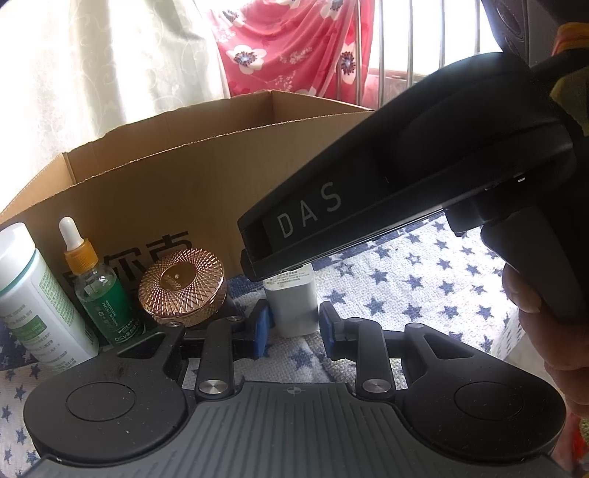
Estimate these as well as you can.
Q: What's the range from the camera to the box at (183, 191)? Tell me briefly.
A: Roughly 12.7 centimeters.
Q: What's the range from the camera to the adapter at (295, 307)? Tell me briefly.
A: Roughly 12.9 centimeters.
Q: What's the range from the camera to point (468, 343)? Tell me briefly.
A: Roughly 13.1 centimeters.
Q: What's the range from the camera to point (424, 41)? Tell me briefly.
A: Roughly 71.2 centimeters.
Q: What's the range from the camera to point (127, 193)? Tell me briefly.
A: Roughly 12.2 centimeters.
